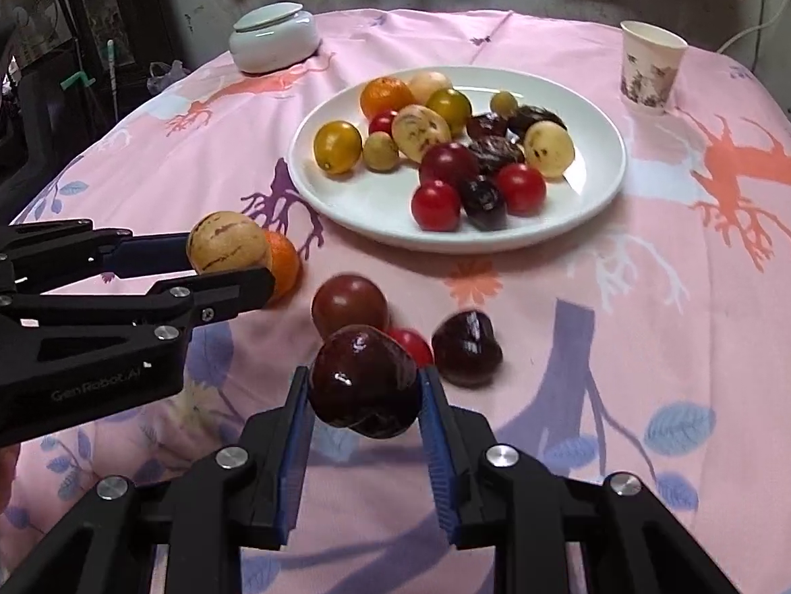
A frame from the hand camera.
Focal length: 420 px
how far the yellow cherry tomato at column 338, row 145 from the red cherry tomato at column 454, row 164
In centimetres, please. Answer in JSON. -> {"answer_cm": 8.9}
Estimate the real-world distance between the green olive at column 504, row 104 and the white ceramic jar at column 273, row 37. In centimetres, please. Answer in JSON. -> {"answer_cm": 35.9}
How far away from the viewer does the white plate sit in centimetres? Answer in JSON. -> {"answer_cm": 28.6}
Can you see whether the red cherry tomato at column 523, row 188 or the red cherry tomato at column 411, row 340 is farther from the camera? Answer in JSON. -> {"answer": "red cherry tomato at column 523, row 188"}
